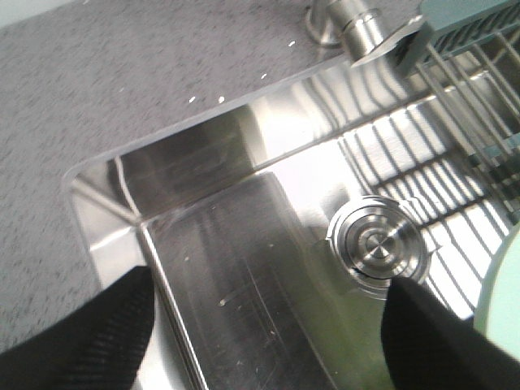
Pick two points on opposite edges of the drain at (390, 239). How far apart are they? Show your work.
Real span ≈ 11.4 cm
Edge pixels: (343, 263), (416, 226)
Apparent span = √((416 − 343)² + (263 − 226)²) = 82 px
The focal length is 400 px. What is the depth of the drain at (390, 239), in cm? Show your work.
Distance from the camera = focal length × real span / apparent span = 400 × 11.4 / 82 = 55.6 cm
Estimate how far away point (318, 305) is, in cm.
51.1
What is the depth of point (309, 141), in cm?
54.6
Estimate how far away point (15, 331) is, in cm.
30.6
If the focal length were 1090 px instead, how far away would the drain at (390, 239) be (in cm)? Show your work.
Distance from the camera = focal length × real span / apparent span = 1090 × 11.4 / 82 = 151.5 cm
